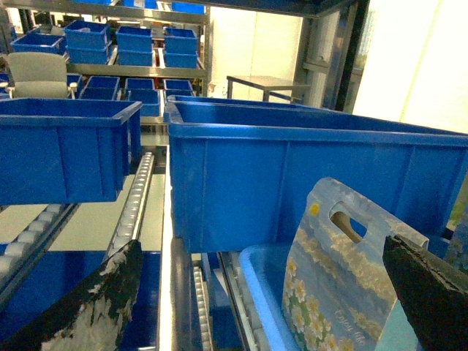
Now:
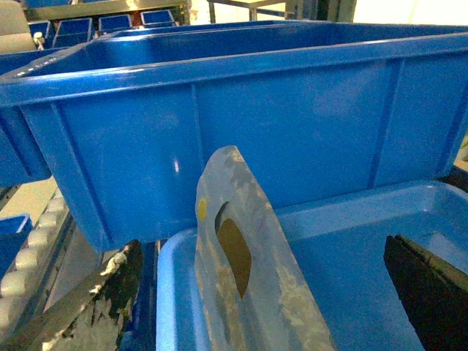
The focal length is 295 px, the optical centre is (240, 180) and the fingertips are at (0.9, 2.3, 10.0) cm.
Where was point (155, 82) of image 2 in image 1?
[270, 137]
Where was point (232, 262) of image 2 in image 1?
[345, 231]
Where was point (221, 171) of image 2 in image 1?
[329, 188]
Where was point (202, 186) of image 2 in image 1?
[312, 197]
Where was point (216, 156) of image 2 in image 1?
[322, 181]
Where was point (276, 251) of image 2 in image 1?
[385, 216]
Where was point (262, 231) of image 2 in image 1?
[369, 210]
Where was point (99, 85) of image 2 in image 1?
[238, 133]
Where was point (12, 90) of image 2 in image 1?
[189, 129]
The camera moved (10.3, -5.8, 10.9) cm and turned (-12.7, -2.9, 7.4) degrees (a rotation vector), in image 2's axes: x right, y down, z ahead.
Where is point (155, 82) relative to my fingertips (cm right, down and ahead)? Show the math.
Same point in image 1: (270, 137)
Lens distortion: small
Corrected for the turn = (270, 137) rotated by (12.7, 2.9, -7.4) degrees = (277, 62)
Parallax in x = 277 - 155 = 122 px
Pixels from centre = 277 - 240 = 37 px
Depth = (focal length * move right - pixels from centre * move ahead) / parallax = (295 * 10.3 - 37 * 10.9) / 122 = (3038.5 - 403.3) / 122 = 2635.2 / 122 = 21.6 cm
Right of the camera = (x - centre x) * depth / focal length = (155 - 240) * 21.6 / 295 = -6.2 cm
Down from the camera = (y - centre y) * depth / focal length = (82 - 180) * 21.6 / 295 = -7.2 cm
From the fingertips = (right, down, depth) - fingertips = (-6.2, -7.2, 21.6) - (0.9, 2.3, 10.0) = (-7.1, -9.5, 11.6) cm
Between the fingers? no
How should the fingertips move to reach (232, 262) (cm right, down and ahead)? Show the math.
Same point in image 1: (345, 231)
Lens distortion: small
Corrected for the turn = (345, 231) rotated by (12.7, 2.9, -7.4) degrees = (363, 151)
Parallax in x = 363 - 232 = 131 px
Pixels from centre = 363 - 240 = 123 px
Depth = (focal length * move right - pixels from centre * move ahead) / parallax = (295 * 10.3 - 123 * 10.9) / 131 = (3038.5 - 1340.7) / 131 = 1697.8 / 131 = 13.0 cm
Right of the camera = (x - centre x) * depth / focal length = (232 - 240) * 13.0 / 295 = -0.4 cm
Down from the camera = (y - centre y) * depth / focal length = (262 - 180) * 13.0 / 295 = 3.6 cm
From the fingertips = (right, down, depth) - fingertips = (-0.4, 3.6, 13.0) - (0.9, 2.3, 10.0) = (-1.3, 1.3, 3.0) cm
Between the fingers? no
